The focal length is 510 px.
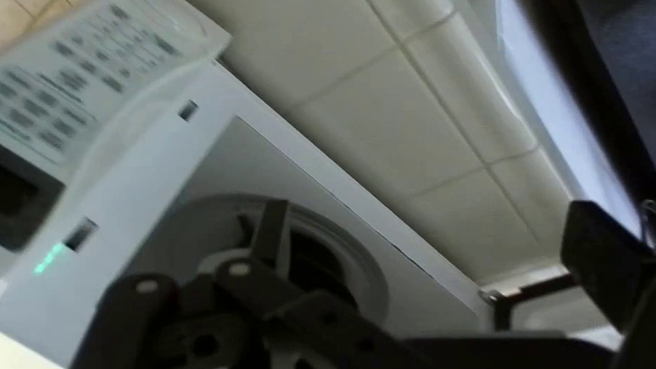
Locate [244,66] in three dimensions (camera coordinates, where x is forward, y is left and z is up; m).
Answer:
(0.494, 0.082, 0.115)

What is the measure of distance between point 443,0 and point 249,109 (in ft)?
0.641

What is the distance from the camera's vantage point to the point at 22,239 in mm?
260

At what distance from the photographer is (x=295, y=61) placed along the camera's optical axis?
477mm

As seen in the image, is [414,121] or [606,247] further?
[414,121]

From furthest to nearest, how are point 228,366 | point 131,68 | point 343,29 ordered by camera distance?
point 343,29, point 131,68, point 228,366

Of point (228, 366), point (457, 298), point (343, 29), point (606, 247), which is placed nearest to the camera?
point (228, 366)

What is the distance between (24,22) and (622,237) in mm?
1980

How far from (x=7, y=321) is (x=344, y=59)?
1.064 ft

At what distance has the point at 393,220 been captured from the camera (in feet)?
1.726

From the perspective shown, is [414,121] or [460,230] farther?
[460,230]

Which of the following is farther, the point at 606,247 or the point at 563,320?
the point at 563,320

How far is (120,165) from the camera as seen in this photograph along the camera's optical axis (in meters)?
0.330

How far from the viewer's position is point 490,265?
1.893 feet

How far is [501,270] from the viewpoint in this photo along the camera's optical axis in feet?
1.901

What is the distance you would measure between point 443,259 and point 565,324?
130 millimetres

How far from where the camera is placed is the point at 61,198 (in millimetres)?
282

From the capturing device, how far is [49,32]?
338 mm

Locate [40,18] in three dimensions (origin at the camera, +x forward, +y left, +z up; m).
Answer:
(1.668, 0.945, 0.548)

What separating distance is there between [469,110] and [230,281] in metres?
0.394

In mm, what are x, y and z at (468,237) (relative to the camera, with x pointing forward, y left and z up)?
(561, -153, -58)

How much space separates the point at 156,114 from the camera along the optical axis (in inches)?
14.00

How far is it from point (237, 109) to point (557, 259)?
1.210ft
